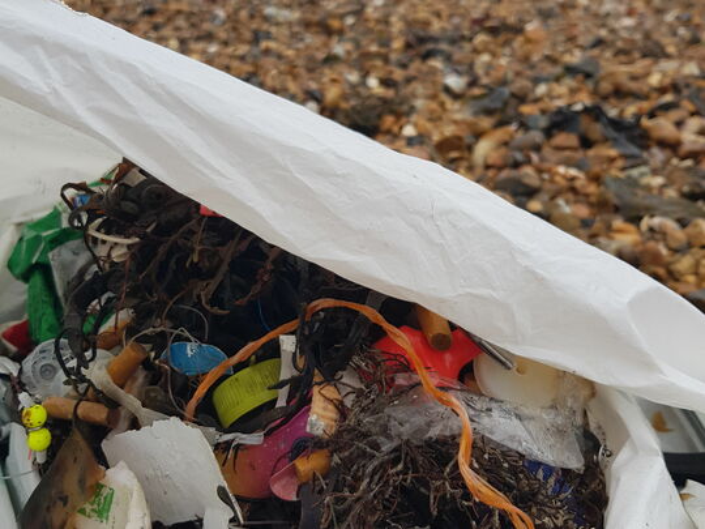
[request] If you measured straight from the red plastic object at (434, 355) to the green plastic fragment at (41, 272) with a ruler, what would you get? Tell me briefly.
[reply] 0.181 m
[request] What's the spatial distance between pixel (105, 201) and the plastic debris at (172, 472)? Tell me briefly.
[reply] Estimated: 0.116 m.
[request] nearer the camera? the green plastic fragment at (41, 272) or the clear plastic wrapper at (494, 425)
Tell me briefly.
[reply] the clear plastic wrapper
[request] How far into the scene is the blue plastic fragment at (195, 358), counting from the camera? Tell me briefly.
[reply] Approximately 0.395 m.
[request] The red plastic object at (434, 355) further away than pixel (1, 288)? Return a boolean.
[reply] False
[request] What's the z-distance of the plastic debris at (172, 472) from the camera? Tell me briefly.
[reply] The camera is 0.365 m from the plastic debris at (172, 472).
